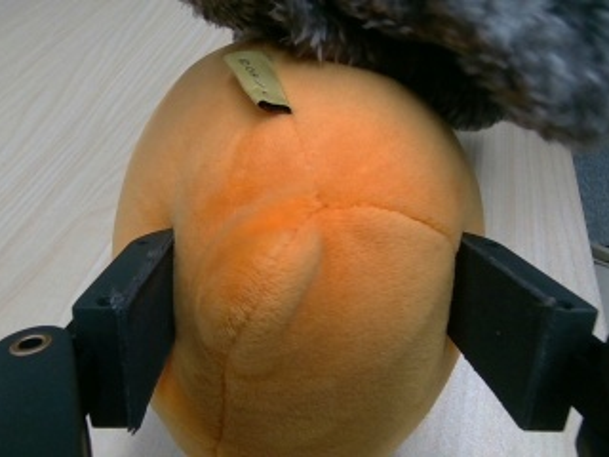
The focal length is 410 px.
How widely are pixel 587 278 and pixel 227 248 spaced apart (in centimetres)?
17.7

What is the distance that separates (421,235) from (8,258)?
22.6 cm

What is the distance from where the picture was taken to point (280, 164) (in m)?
0.076

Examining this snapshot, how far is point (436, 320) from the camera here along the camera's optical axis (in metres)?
0.085

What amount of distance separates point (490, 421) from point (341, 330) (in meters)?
0.110

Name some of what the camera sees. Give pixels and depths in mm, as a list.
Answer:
- orange plush toy (299, 286): 70 mm

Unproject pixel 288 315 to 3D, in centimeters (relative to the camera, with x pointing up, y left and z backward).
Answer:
(-1.5, 0.3, -7.0)

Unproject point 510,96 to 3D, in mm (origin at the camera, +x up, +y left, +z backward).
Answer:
(30, -47, -98)

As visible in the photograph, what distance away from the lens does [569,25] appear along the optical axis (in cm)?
9.3

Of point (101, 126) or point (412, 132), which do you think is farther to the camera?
point (101, 126)

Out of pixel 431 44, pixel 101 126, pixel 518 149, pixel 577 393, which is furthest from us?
pixel 101 126

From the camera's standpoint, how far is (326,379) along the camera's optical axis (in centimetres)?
7.5

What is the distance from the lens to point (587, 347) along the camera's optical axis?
70mm

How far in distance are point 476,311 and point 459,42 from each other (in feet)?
0.196

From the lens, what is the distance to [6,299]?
0.195 meters

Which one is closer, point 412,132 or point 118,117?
point 412,132

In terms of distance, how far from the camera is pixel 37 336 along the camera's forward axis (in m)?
0.061

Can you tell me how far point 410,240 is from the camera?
0.255ft
